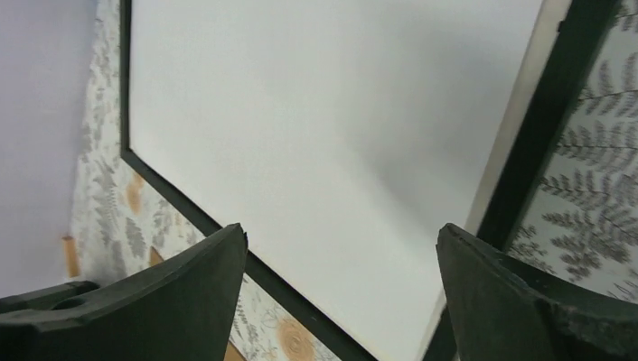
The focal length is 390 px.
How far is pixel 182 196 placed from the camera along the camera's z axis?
0.42 meters

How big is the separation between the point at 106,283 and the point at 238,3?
55.1 cm

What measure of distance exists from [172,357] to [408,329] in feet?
0.60

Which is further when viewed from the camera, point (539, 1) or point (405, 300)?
point (405, 300)

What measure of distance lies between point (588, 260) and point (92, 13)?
0.58 m

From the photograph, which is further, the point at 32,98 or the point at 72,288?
the point at 72,288

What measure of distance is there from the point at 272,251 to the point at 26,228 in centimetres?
59.8

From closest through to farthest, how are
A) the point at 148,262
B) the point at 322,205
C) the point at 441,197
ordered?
the point at 441,197 < the point at 322,205 < the point at 148,262

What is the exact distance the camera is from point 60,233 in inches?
29.82

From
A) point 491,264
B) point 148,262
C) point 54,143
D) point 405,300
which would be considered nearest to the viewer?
point 491,264

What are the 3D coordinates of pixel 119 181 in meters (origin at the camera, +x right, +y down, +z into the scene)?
(-0.267, 0.002, 0.540)

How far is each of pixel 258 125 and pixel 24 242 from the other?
64.1 cm

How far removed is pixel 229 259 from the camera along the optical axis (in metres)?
0.13

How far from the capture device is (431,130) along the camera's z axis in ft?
0.69

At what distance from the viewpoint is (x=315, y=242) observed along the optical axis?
28.8 centimetres

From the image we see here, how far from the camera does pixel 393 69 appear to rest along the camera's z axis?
8.70 inches

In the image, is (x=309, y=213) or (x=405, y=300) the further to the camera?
(x=309, y=213)

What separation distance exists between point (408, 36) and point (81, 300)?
0.629 feet

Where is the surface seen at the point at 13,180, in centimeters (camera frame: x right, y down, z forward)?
(-46.3, 0.1, 61.6)

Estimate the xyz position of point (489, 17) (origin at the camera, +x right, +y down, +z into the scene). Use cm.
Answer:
(8.1, -7.7, 18.0)

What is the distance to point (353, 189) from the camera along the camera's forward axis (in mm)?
256

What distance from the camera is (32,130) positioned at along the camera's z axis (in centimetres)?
57.6

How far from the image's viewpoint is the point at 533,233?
181mm
